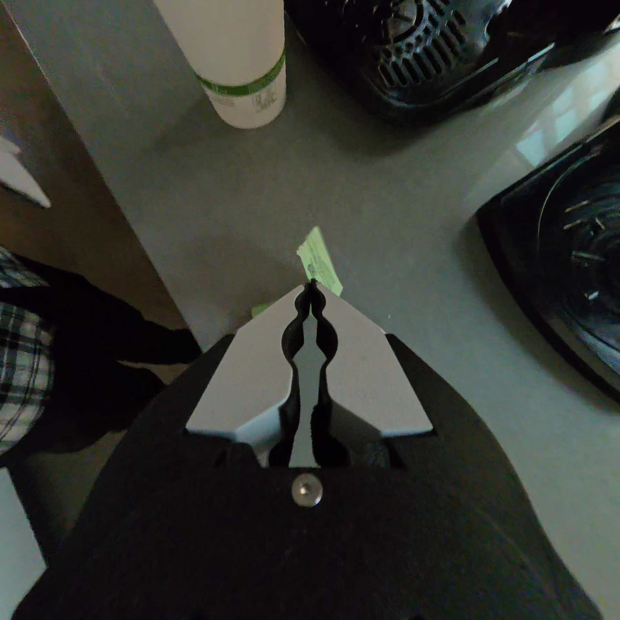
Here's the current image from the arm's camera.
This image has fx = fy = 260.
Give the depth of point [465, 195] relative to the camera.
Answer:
approximately 7.9 inches
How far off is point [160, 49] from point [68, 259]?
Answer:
approximately 63.3 inches
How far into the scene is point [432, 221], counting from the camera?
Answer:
approximately 7.8 inches
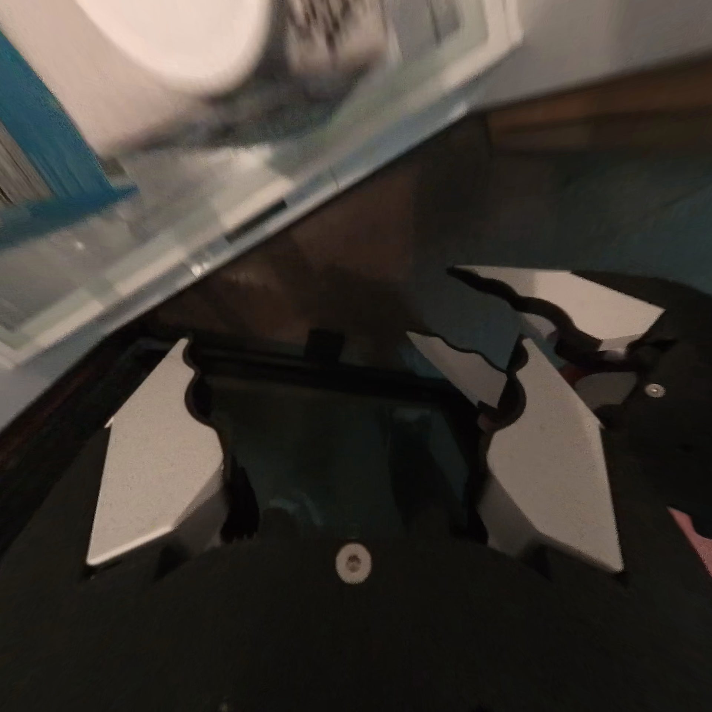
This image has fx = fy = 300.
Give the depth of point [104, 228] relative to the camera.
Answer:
approximately 10.5 inches
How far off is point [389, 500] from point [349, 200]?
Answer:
approximately 22.5 inches
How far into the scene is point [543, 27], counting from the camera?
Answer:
approximately 7.7 inches
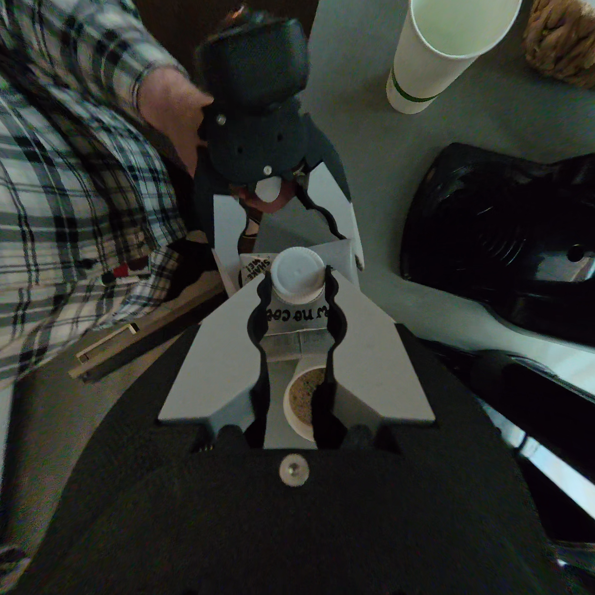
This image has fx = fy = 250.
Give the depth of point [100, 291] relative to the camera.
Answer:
approximately 12.3 inches
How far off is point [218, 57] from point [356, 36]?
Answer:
approximately 13.0 inches
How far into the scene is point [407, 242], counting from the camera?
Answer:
approximately 13.0 inches
